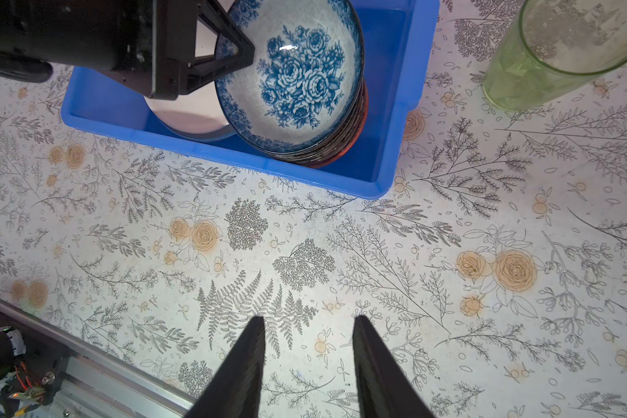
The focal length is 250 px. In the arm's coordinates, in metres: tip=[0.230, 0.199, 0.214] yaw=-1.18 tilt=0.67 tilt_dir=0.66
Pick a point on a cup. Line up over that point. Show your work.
Cup: pixel (593, 7)
Going straight down, the gripper lands at: (342, 267)
Offset right in the image ≈ 0.208 m
Offset up in the image ≈ 0.199 m
Image right, in the arm's axes = (cos(yaw), sin(yaw)) = (cos(-1.18), sin(-1.18)) = (0.381, -0.925)
Image up, in the arm's axes = (-sin(yaw), cos(yaw)) = (0.925, 0.381)
Move = offset right × image right + offset up × image up = 0.208 × (0.381, -0.925) + 0.199 × (0.925, 0.381) = (0.263, -0.117) m
New position = tip + move = (0.230, 0.199) + (0.263, -0.117) = (0.493, 0.082) m
Length of the move = √(0.263² + (-0.117)²) = 0.288 m
Lined up before moving (within 0.02 m)? 0.288 ≥ 0.02, so no
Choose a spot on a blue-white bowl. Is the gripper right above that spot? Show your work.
Blue-white bowl: pixel (287, 100)
Going straight down, the gripper lands at: (342, 267)
Offset right in the image ≈ -0.039 m
Offset up in the image ≈ 0.147 m
Image right, in the arm's axes = (cos(yaw), sin(yaw)) = (cos(-1.18), sin(-1.18)) = (0.381, -0.925)
Image up, in the arm's axes = (-sin(yaw), cos(yaw)) = (0.925, 0.381)
Move = offset right × image right + offset up × image up = -0.039 × (0.381, -0.925) + 0.147 × (0.925, 0.381) = (0.121, 0.092) m
New position = tip + move = (0.230, 0.199) + (0.121, 0.092) = (0.351, 0.291) m
Length of the move = √(0.121² + 0.092²) = 0.152 m
Lined up (within 0.02 m)? 0.152 ≥ 0.02, so no
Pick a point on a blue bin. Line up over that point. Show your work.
Blue bin: pixel (395, 4)
Going straight down, the gripper lands at: (342, 267)
Offset right in the image ≈ 0.074 m
Offset up in the image ≈ 0.292 m
Image right, in the arm's axes = (cos(yaw), sin(yaw)) = (cos(-1.18), sin(-1.18)) = (0.381, -0.925)
Image up, in the arm's axes = (-sin(yaw), cos(yaw)) = (0.925, 0.381)
Move = offset right × image right + offset up × image up = 0.074 × (0.381, -0.925) + 0.292 × (0.925, 0.381) = (0.298, 0.043) m
New position = tip + move = (0.230, 0.199) + (0.298, 0.043) = (0.528, 0.242) m
Length of the move = √(0.298² + 0.043²) = 0.301 m
Lined up before moving (within 0.02 m)? 0.301 ≥ 0.02, so no
